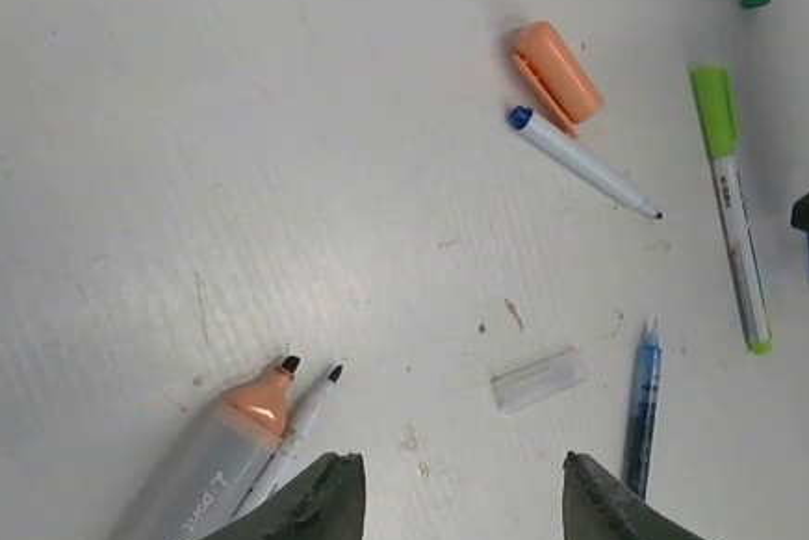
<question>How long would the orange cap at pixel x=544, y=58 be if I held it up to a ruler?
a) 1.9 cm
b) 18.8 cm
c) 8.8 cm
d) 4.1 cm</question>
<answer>d</answer>
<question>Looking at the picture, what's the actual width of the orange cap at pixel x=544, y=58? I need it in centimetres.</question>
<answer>1.8 cm.</answer>
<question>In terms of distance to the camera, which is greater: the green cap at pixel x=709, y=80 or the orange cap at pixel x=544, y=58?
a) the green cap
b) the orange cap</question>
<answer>a</answer>
